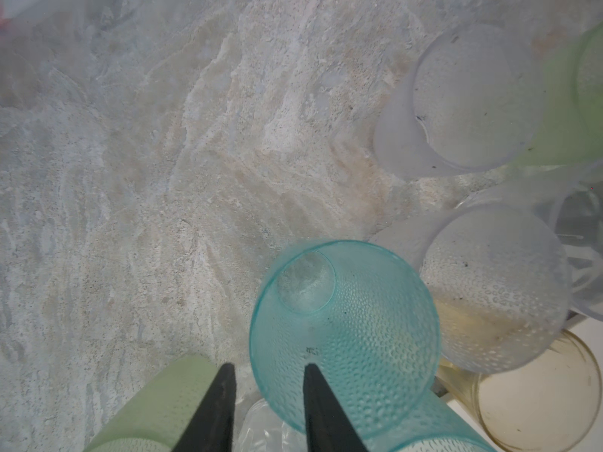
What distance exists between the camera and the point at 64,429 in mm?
193

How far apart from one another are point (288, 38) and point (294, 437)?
321 mm

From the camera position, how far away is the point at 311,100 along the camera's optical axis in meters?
0.220

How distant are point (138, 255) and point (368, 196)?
7.98 inches

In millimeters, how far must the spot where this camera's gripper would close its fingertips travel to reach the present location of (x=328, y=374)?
47

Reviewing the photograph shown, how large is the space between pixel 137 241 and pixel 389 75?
25.2cm

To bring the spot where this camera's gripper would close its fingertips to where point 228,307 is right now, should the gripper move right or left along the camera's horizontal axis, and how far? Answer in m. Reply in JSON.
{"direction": "left", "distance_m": 0.052}

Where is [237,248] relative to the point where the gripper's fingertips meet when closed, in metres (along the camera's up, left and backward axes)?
(0.035, 0.044, -0.120)

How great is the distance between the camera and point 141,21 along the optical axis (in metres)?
0.199

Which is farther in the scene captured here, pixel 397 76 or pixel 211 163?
pixel 397 76

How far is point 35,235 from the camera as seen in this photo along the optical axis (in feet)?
0.619

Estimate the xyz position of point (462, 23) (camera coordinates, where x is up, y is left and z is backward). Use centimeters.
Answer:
(16.1, -13.5, -23.8)

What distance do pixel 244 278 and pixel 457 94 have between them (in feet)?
0.603

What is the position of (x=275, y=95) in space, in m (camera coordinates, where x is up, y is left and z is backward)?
(0.103, 0.023, -0.216)

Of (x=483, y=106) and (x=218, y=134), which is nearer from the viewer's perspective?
(x=483, y=106)

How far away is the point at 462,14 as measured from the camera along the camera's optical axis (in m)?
0.238

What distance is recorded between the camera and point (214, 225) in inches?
8.24

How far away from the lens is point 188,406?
0.465 ft

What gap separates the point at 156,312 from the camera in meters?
0.203

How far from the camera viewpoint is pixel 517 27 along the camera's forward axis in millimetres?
245

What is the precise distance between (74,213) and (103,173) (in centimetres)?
4.0

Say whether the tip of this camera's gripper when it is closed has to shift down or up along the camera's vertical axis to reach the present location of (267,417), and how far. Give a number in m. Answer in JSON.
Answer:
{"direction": "down", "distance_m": 0.104}

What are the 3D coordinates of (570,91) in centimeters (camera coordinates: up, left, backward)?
(6.9, -14.7, -16.1)

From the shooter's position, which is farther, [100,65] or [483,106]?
[100,65]

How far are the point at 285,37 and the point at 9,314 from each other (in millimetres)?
322
